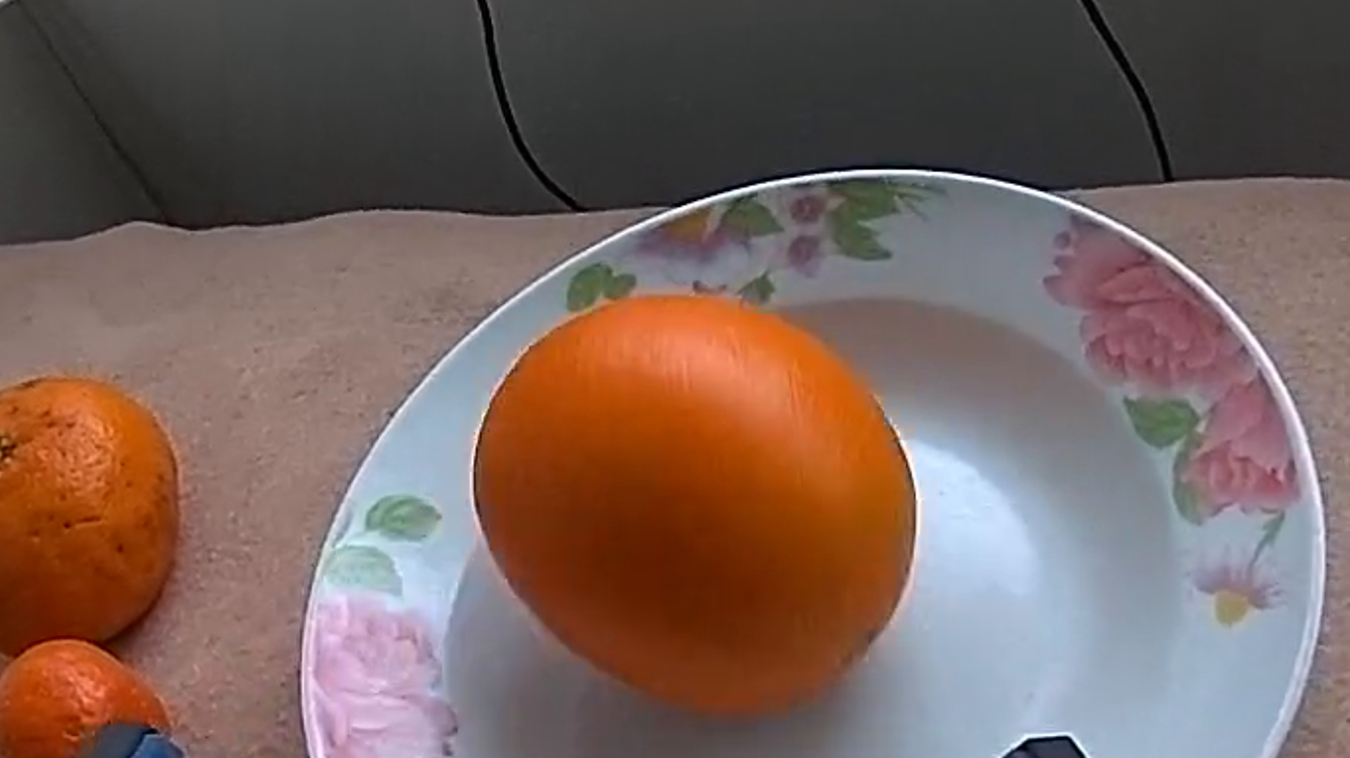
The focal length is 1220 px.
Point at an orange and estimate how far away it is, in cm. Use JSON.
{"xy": [699, 502], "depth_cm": 17.0}
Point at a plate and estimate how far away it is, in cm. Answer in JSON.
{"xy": [1262, 640], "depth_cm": 15.5}
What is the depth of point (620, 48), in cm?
44.2
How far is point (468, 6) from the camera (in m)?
0.45
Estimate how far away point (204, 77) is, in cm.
53.9
